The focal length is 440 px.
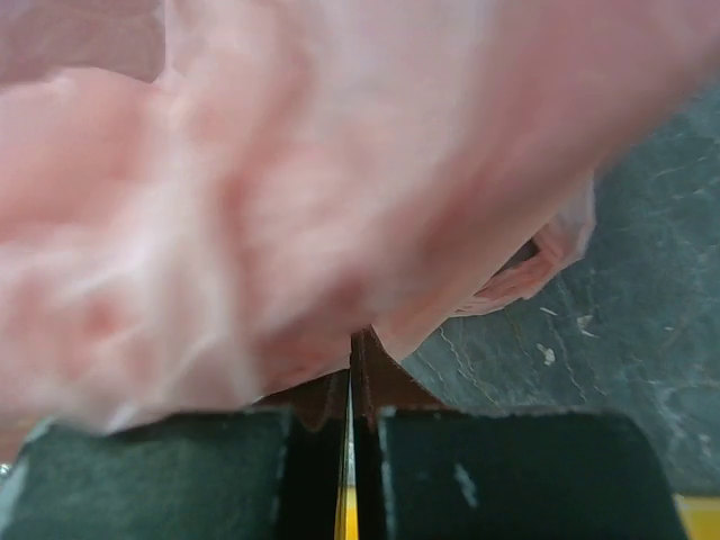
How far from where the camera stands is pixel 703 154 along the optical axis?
0.226 metres

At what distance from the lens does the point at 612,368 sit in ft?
0.712

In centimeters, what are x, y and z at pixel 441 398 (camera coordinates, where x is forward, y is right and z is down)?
(23.3, 4.4, 6.8)

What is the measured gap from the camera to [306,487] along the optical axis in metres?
0.051

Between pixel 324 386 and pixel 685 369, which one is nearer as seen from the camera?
pixel 324 386

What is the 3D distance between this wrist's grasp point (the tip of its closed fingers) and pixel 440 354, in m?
0.103

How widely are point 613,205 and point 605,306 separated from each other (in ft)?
0.179

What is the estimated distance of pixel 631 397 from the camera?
21.3cm

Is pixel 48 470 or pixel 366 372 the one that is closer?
pixel 48 470

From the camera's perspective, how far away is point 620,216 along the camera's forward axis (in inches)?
9.05

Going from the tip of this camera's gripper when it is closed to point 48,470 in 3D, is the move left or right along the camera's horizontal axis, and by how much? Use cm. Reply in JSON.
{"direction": "left", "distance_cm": 2.1}

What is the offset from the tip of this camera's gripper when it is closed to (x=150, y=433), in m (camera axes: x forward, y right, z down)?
(-0.115, -0.014, -0.008)

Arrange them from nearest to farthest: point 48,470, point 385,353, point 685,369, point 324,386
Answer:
point 48,470 < point 324,386 < point 385,353 < point 685,369

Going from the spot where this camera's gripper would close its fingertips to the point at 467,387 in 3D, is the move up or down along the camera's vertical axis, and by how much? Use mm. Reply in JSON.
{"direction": "down", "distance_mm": 40}

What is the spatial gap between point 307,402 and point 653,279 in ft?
0.693

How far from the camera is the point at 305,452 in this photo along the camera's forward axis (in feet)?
0.145

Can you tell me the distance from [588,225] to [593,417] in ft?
0.740

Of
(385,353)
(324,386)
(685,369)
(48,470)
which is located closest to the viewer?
(48,470)

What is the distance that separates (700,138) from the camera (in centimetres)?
22.8

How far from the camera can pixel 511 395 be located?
0.225 meters

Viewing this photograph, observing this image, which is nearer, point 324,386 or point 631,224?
point 324,386

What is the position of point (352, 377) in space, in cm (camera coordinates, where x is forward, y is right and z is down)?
(10.6, -0.1, 2.6)

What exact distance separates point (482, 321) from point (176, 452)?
21.9 centimetres

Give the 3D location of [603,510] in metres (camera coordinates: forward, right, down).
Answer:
(0.030, 0.017, 0.016)

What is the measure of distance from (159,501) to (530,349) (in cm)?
22.4

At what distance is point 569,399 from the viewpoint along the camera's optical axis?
8.61 inches
